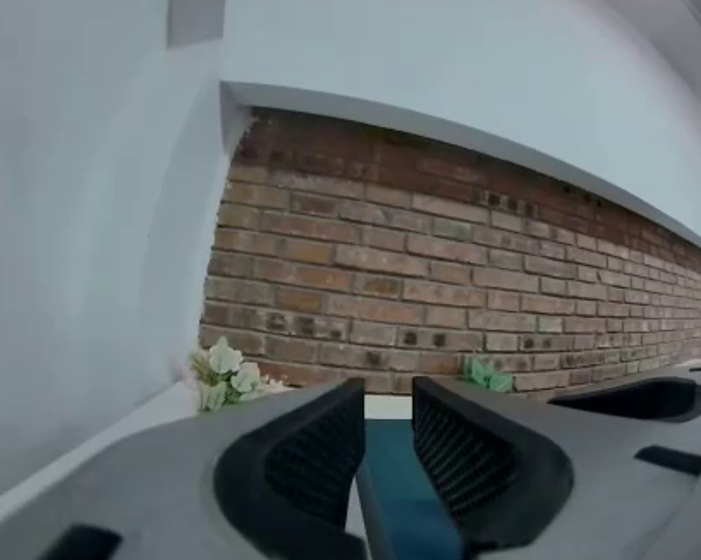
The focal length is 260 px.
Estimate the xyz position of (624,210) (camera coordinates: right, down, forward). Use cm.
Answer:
(112.4, -26.4, 69.5)

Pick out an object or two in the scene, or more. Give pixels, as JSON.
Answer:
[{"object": "box", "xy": [406, 538]}]

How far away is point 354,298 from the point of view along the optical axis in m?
0.62

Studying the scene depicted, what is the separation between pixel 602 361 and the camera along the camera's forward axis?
0.66 meters

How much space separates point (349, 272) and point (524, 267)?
508 mm

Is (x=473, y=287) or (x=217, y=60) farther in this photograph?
(x=473, y=287)

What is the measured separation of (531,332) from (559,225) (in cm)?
36.5

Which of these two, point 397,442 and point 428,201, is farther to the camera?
point 428,201

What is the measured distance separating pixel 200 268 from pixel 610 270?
130.6 cm

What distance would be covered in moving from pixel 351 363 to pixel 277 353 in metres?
0.17

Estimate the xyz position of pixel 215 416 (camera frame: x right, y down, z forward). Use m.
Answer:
(-0.047, 0.047, 0.082)

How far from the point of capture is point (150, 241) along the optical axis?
15.95 inches

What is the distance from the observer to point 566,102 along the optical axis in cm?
52.6

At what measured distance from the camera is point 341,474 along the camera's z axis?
95mm

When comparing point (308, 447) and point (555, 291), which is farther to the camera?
point (555, 291)

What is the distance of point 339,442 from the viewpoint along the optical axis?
0.10 m

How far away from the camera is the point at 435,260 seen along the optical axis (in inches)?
24.93

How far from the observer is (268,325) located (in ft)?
1.97
